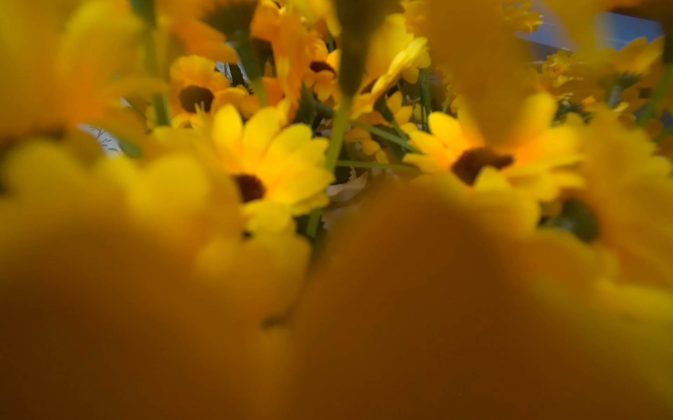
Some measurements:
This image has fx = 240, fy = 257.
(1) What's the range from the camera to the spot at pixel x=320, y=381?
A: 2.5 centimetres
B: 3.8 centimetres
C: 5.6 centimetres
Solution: B
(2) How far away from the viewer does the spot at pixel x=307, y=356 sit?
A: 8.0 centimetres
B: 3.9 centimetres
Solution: B
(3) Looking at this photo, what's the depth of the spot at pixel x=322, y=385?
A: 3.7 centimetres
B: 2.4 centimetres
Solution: A
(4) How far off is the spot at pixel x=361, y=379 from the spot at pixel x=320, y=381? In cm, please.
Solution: 0.6 centimetres
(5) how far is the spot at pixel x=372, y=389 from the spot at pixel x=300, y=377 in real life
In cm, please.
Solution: 1.1 centimetres
